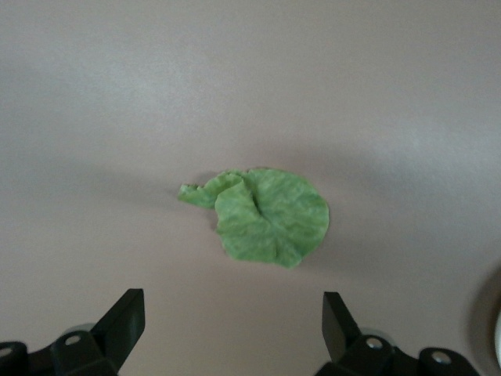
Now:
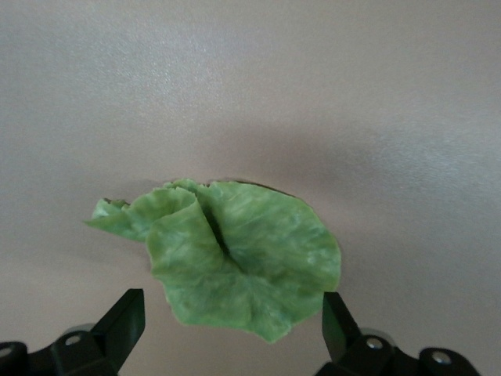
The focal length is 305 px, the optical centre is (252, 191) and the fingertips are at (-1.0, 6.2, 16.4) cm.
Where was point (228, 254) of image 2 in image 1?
[261, 212]
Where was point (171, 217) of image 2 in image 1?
[228, 190]
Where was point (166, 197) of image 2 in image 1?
[224, 180]
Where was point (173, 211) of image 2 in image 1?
[229, 187]
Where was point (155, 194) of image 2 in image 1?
[218, 178]
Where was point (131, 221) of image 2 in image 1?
[203, 196]
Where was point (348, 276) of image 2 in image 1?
[334, 222]
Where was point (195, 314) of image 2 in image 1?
[241, 253]
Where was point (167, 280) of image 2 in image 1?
[224, 232]
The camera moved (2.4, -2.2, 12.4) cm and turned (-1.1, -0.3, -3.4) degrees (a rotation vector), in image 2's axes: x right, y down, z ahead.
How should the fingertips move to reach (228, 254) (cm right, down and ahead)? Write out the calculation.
In image 1: (261, 212)
Lens distortion: small
With the camera's turn undone = (261, 212) rotated by (1.1, 0.3, 3.4) degrees = (261, 207)
Disparity in y = 207 - 254 = -47 px
Pixels from centre = 207 - 191 = 16 px
Depth = (focal length · move down - pixels from centre · move ahead) / disparity = (305 · (-2.2) - 16 · 12.4) / (-47) = (-671 - 198.4) / (-47) = -869.4 / (-47) = 18.5 cm
Right of the camera = (x - centre x) · depth / focal length = (228 - 252) · 18.5 / 305 = -1.5 cm
Down from the camera = (y - centre y) · depth / focal length = (254 - 191) · 18.5 / 305 = 3.8 cm
From the fingertips = (right, down, depth) - fingertips = (-1.5, 3.8, 18.5) - (-1.0, 6.2, 16.4) = (-0.5, -2.4, 2.1) cm
Between the fingers? no
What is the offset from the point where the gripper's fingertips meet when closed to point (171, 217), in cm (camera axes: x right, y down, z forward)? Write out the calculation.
In image 1: (228, 190)
Lens distortion: small
With the camera's turn undone = (228, 190) rotated by (1.1, 0.3, 3.4) degrees = (230, 183)
Disparity in x = 230 - 171 = 59 px
Pixels from centre = 230 - 252 = -22 px
Depth = (focal length · move right - pixels from centre · move ahead) / disparity = (305 · 2.4 - (-22) · 12.4) / 59 = (732 - (-272.8)) / 59 = 1004.8 / 59 = 17.0 cm
Right of the camera = (x - centre x) · depth / focal length = (171 - 252) · 17.0 / 305 = -4.5 cm
Down from the camera = (y - centre y) · depth / focal length = (217 - 191) · 17.0 / 305 = 1.4 cm
From the fingertips = (right, down, depth) - fingertips = (-4.5, 1.4, 17.0) - (-1.0, 6.2, 16.4) = (-3.5, -4.8, 0.6) cm
Between the fingers? no
